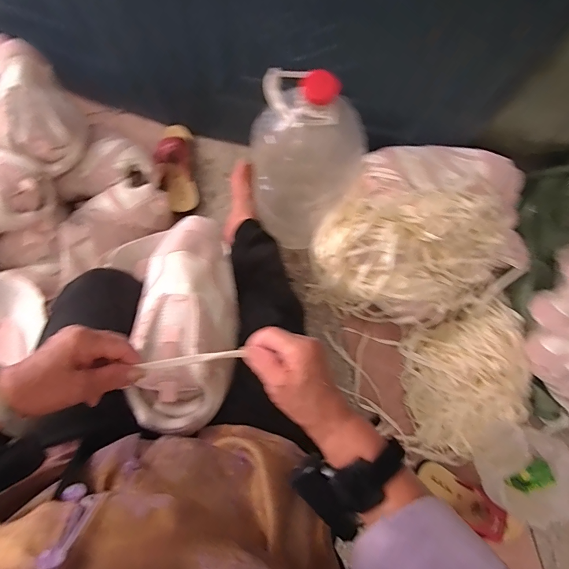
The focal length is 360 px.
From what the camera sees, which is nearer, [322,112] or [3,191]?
[322,112]

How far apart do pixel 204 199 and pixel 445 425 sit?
0.749m

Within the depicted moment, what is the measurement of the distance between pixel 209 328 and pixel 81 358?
0.150 metres

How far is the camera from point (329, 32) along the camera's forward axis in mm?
580

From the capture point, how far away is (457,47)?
557 millimetres

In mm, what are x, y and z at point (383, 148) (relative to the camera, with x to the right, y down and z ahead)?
(197, -270, 725)

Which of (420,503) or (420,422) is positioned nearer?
(420,503)

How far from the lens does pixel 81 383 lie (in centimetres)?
30.1

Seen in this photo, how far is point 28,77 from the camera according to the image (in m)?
0.670

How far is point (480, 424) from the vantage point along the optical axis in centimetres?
71.8

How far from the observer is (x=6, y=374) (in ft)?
0.926

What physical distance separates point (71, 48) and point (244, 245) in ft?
1.844

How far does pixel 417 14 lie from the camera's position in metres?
0.526

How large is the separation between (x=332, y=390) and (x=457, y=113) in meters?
0.611

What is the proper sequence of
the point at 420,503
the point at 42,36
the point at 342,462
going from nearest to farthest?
the point at 420,503, the point at 342,462, the point at 42,36

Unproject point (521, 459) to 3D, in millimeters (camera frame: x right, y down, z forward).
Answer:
(405, 299, 621)

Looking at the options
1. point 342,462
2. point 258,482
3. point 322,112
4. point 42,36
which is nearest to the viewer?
point 342,462

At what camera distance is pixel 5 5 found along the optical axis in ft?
2.276

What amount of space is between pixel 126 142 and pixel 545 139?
33.35 inches

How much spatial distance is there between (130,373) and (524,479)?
2.445ft

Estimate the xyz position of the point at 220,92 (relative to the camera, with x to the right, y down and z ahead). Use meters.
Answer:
(-0.136, -0.407, 0.773)

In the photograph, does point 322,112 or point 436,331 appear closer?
point 322,112

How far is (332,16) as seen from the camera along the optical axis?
55.8cm
